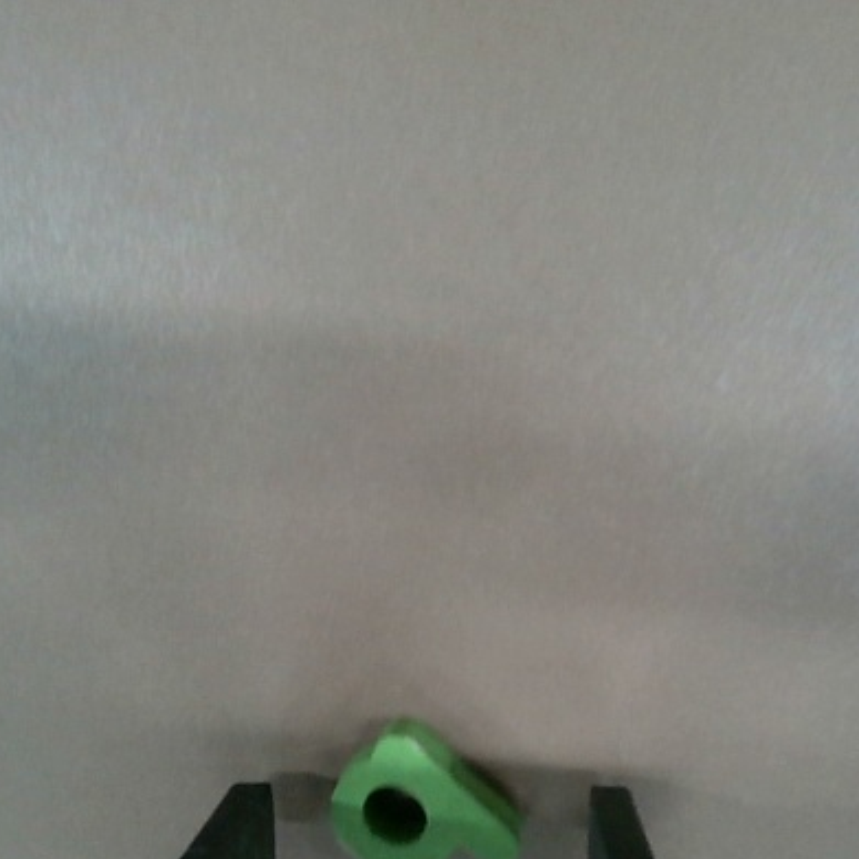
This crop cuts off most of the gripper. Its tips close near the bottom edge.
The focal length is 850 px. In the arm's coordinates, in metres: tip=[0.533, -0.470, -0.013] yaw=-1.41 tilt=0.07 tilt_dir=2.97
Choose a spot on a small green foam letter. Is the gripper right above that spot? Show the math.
Small green foam letter: pixel (420, 805)
Spot straight below the gripper: (428, 856)
Gap right in the picture ≈ -0.001 m
Gap up in the picture ≈ 0.015 m
Picture right, in the arm's axes = (cos(yaw), sin(yaw)) = (cos(-1.41), sin(-1.41)) = (0.160, -0.987)
Picture up, in the arm's axes = (-sin(yaw), cos(yaw)) = (0.987, 0.160)
Move = gap right × picture right + gap up × picture up = -0.001 × (0.160, -0.987) + 0.015 × (0.987, 0.160) = (0.015, 0.003) m
New position = tip + move = (0.533, -0.470) + (0.015, 0.003) = (0.548, -0.467) m
Length of the move = √(0.015² + 0.003²) = 0.015 m
Lined up (within 0.02 m)? 0.015 < 0.02, so yes
